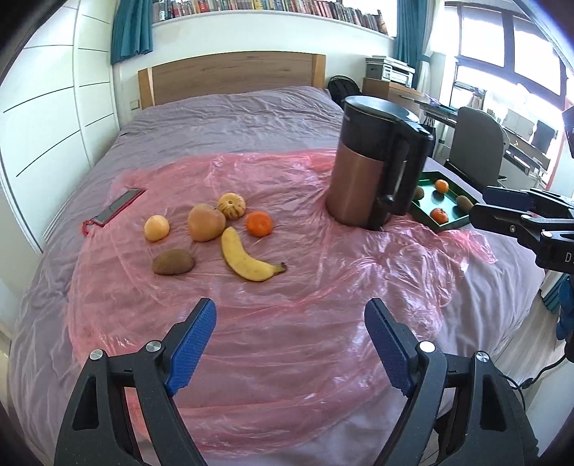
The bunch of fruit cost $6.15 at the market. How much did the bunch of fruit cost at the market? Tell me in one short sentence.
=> The bunch of fruit cost $6.15.
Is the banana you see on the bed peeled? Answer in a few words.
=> No, it isn't peeled.
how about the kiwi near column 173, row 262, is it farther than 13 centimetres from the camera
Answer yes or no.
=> yes
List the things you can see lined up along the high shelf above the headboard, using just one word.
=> Books
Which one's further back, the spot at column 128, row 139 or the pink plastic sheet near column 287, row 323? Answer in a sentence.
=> The spot at column 128, row 139 is the more distant one.
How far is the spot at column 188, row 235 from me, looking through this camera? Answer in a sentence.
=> The camera is 37.8 centimetres from the spot at column 188, row 235.
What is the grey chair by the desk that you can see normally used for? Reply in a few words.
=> Sitting on
